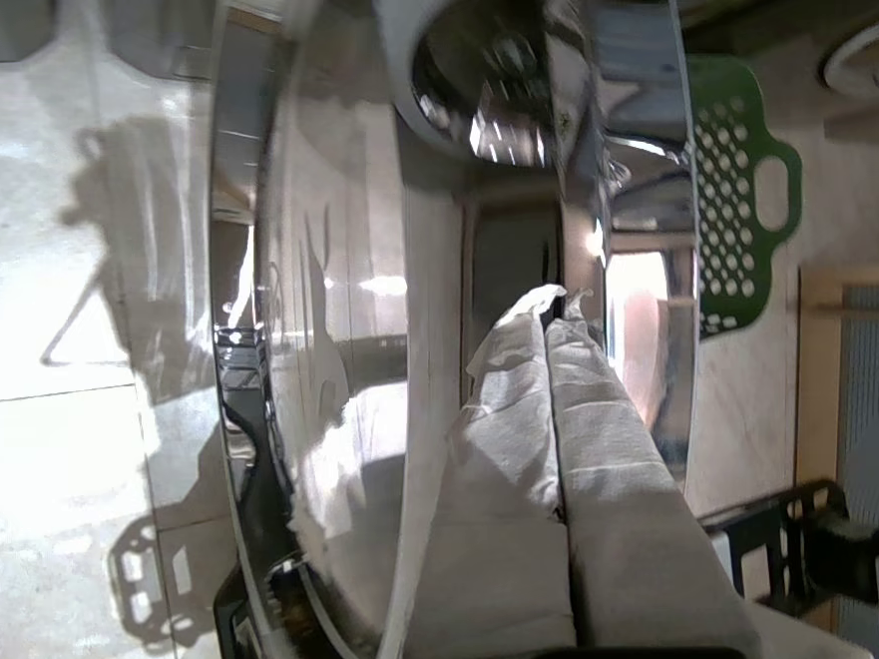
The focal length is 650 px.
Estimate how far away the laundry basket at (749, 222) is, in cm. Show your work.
Physical size ≈ 38.5 cm
Edges: (741, 62), (754, 321)
Size in pixels = √((754 − 741)² + (321 − 62)²) = 259 px
Depth = focal length × physical size / size in pixels = 650 × 38.5 / 259 = 96.6 cm
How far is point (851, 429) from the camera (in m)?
1.505
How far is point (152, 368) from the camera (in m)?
0.891
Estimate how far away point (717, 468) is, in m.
1.498
